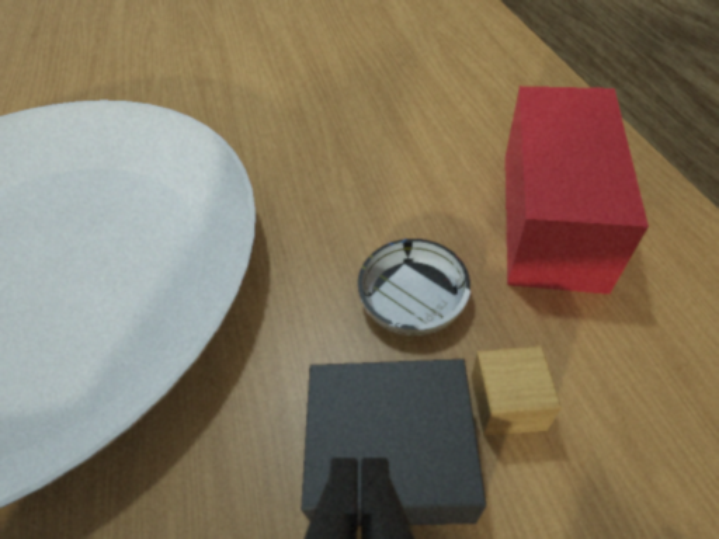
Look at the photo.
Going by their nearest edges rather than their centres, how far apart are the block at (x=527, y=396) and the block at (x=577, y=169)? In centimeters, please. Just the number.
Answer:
4.9
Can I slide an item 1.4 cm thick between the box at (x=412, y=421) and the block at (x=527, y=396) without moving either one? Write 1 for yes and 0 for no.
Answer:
0
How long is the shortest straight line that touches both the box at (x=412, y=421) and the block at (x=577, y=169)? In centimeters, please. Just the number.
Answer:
6.6
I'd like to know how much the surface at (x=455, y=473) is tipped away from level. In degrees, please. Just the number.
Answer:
0
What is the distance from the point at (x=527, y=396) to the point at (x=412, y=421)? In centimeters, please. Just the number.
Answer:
4.8
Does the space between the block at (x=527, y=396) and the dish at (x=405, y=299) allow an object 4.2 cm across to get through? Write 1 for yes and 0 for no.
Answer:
0
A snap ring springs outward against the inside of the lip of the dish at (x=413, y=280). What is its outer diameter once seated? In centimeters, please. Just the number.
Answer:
5.2
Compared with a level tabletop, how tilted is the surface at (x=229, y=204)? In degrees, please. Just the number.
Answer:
38
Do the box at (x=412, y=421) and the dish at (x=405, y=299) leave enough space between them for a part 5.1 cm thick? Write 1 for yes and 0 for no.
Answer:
0
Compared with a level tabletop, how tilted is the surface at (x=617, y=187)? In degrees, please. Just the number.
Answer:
0
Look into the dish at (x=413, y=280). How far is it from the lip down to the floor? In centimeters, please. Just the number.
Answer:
1.2
